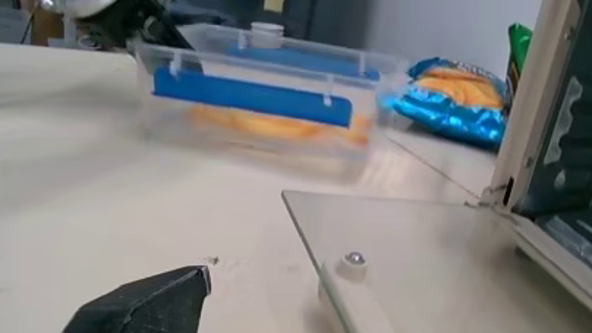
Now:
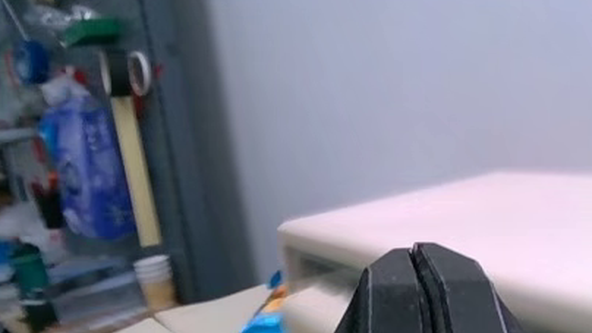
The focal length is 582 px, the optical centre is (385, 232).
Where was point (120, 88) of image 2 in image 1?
out of view
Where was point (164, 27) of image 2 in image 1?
out of view
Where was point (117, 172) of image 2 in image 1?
out of view
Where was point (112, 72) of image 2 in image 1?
out of view
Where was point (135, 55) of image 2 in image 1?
out of view
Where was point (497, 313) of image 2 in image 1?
on the gripper
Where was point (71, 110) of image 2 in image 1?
out of view
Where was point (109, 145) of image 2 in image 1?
out of view
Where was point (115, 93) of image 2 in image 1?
out of view
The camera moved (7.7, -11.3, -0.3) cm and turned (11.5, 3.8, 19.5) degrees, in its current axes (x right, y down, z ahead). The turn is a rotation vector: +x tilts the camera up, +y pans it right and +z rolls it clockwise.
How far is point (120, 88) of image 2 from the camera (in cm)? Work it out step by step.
In image 1: out of view, so can't triangulate
Estimated depth ≈ 101.1 cm
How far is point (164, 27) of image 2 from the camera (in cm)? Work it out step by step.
In image 1: out of view, so can't triangulate
Estimated depth ≈ 100.3 cm
